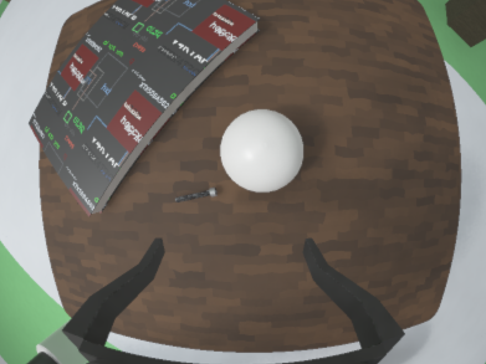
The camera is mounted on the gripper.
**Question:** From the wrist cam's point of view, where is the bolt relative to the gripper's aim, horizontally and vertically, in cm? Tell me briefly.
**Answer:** Translate 3.1 cm to the left and 0.6 cm up.

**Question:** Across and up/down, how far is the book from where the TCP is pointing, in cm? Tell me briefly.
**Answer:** 8.9 cm to the left and 10.4 cm up, roughly.

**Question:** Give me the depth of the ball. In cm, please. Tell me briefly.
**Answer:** Maybe 12.1 cm.

